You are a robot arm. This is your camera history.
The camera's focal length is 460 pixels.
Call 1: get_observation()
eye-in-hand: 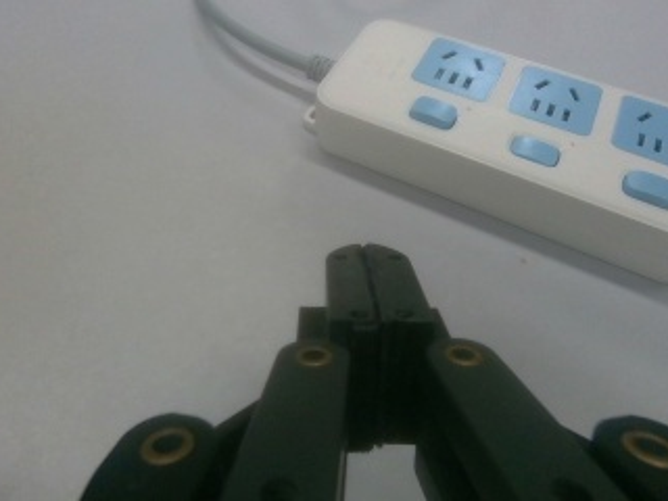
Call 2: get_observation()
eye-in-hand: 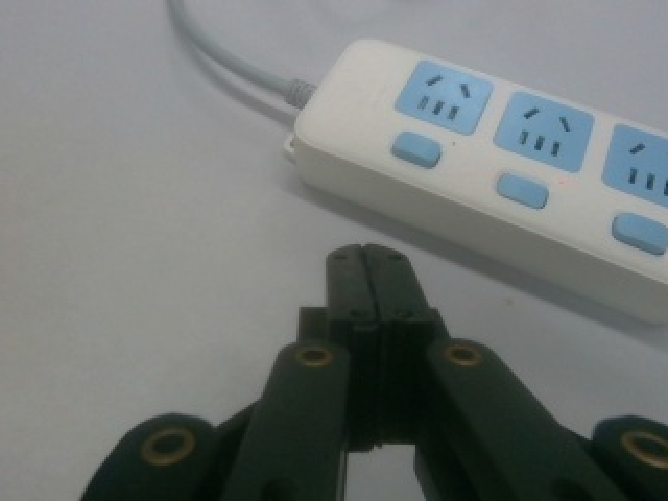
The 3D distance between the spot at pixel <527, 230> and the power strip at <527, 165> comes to 0.028 meters.
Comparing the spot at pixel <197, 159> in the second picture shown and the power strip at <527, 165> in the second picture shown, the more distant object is the spot at pixel <197, 159> in the second picture shown.
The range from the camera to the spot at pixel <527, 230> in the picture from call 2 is 0.162 meters.
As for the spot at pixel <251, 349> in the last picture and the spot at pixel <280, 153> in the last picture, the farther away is the spot at pixel <280, 153> in the last picture.
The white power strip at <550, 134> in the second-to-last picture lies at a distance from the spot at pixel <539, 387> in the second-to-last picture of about 0.096 meters.
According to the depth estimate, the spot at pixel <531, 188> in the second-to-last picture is 0.171 meters from the camera.
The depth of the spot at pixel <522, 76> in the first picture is 0.197 meters.
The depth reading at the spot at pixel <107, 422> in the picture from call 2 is 0.156 meters.
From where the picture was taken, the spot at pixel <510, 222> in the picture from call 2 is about 0.162 meters away.
